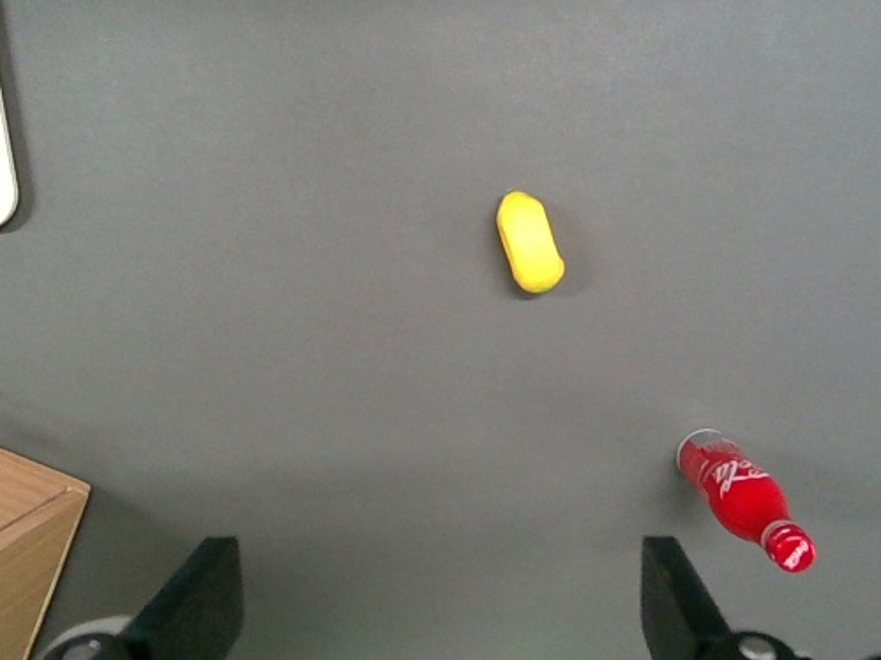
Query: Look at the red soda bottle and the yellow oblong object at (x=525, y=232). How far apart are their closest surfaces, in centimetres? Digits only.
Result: 18.7
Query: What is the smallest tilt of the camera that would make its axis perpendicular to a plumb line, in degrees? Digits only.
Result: 80
